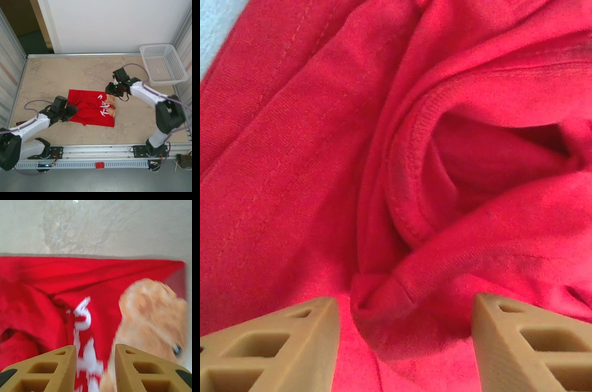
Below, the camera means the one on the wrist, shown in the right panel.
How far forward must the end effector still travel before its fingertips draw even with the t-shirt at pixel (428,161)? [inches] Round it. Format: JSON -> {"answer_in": 1}
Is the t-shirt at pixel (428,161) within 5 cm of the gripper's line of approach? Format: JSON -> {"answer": true}
